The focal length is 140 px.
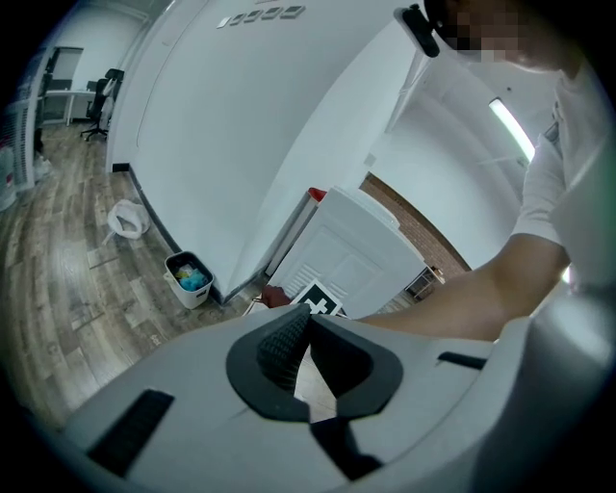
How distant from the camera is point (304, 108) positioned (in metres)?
0.34

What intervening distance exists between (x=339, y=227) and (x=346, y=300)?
0.19 metres

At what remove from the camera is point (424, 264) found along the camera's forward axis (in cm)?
26.8

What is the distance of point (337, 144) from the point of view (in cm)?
68.5

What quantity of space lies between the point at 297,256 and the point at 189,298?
2.060ft

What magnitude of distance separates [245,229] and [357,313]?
46.7 centimetres

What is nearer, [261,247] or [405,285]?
[405,285]

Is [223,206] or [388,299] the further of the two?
[223,206]

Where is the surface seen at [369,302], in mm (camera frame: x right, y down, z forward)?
(150, 150, 330)

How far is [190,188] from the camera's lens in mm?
569

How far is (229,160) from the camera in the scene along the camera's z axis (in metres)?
0.46

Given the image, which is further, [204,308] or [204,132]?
[204,308]

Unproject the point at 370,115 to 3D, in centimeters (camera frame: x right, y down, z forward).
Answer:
(42.1, -87.0, 76.0)

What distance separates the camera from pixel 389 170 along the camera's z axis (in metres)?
2.27

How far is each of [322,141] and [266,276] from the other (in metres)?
0.98

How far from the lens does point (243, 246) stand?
1.827 feet

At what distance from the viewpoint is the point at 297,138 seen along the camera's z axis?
1.245 ft

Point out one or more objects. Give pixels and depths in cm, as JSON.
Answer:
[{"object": "dispenser", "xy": [358, 250], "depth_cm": 29.8}, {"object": "small waste bin", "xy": [188, 278], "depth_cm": 55.6}, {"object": "wall", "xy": [222, 126], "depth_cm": 42.9}]
